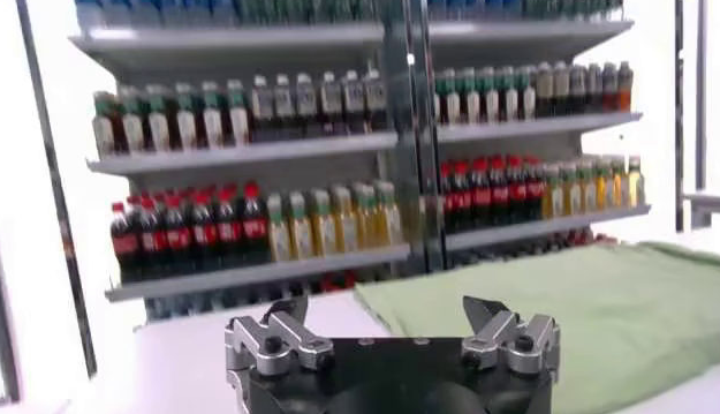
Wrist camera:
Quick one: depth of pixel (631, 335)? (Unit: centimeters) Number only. 36.0
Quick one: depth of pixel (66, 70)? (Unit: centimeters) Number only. 124.6
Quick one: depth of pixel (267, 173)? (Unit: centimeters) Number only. 100.5
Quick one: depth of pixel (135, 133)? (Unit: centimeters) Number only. 78.5
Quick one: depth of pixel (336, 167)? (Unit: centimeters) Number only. 104.9
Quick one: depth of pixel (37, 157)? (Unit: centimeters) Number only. 144.4
